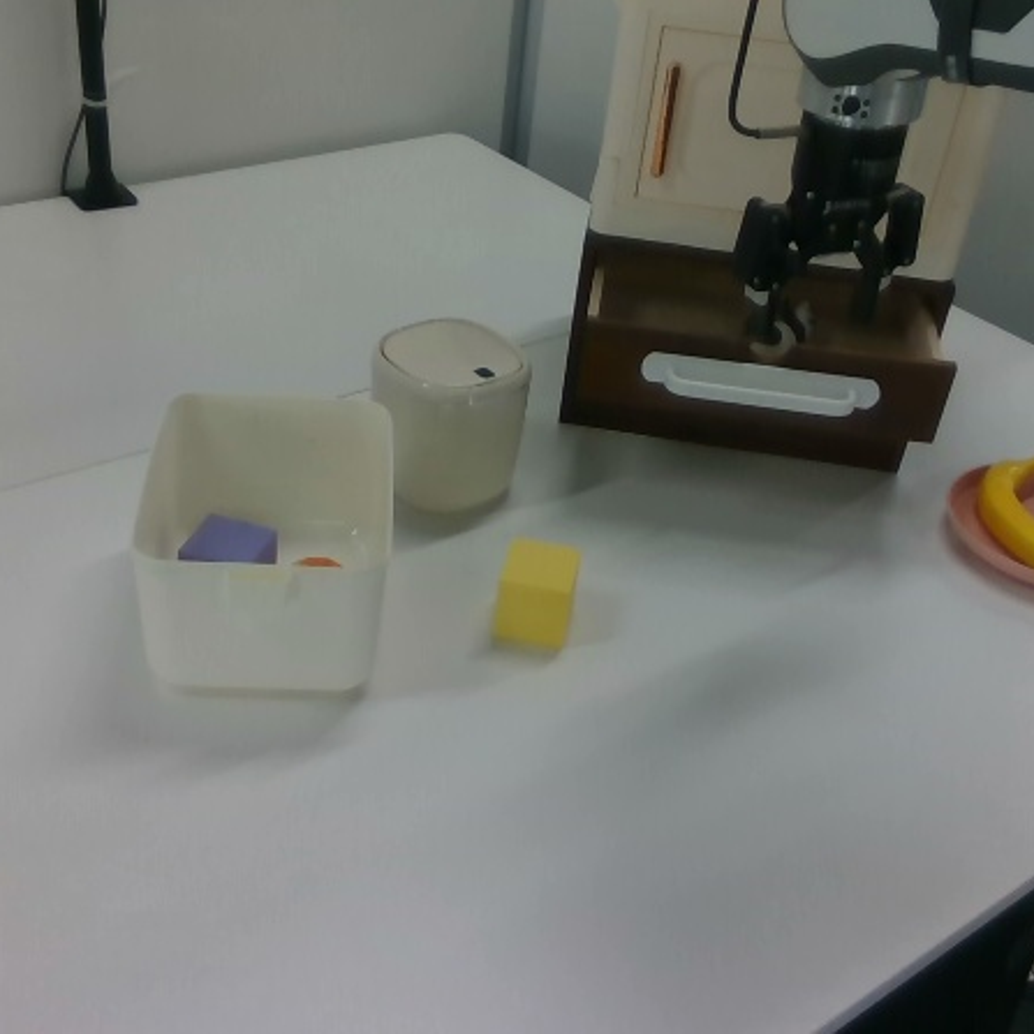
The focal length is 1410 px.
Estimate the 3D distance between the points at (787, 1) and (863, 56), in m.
0.065
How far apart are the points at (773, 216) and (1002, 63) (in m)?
0.275
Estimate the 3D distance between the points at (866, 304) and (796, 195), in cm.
12.4
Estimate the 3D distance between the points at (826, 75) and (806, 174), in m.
0.159
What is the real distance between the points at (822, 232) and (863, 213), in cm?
4.1
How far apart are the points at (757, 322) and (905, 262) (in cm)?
12.7
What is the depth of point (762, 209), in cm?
100.9
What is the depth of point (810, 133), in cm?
99.8
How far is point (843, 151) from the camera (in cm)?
97.9
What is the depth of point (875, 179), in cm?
98.9
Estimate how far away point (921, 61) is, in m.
0.780
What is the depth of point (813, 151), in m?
0.994
